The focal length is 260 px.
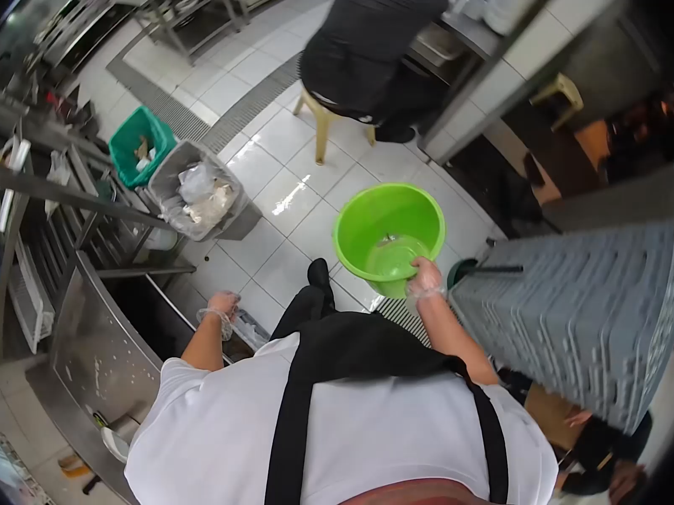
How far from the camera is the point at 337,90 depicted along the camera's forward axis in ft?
2.849

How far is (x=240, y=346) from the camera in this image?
3.794ft

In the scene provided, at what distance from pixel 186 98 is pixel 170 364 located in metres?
1.876

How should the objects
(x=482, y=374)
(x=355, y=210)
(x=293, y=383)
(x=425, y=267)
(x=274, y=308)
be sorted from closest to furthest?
(x=293, y=383)
(x=482, y=374)
(x=425, y=267)
(x=355, y=210)
(x=274, y=308)

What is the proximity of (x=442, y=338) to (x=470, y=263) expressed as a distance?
3.689 feet

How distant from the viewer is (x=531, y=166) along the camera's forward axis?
150.0 cm

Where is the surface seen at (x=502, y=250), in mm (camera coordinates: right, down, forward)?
(922, -14, 1236)

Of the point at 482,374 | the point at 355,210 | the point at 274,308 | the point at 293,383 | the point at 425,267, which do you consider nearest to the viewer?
the point at 293,383

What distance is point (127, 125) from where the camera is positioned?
2.848ft

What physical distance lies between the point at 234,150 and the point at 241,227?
0.504 metres

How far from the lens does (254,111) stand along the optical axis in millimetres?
1444

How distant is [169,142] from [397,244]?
1.067 metres

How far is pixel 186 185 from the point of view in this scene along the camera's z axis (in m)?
0.962

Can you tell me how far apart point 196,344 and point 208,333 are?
47 millimetres

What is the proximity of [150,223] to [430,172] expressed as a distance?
5.098 ft

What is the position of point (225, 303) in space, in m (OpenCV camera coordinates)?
(-0.283, 0.130, 0.608)

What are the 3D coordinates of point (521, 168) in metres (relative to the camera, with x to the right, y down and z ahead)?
(1.310, -0.584, 1.414)

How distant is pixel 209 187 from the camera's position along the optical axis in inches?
39.80

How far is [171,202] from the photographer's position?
0.911 metres

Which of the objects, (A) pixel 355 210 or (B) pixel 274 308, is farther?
(B) pixel 274 308

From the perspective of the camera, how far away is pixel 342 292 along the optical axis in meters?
1.307

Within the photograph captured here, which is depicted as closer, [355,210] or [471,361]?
[471,361]
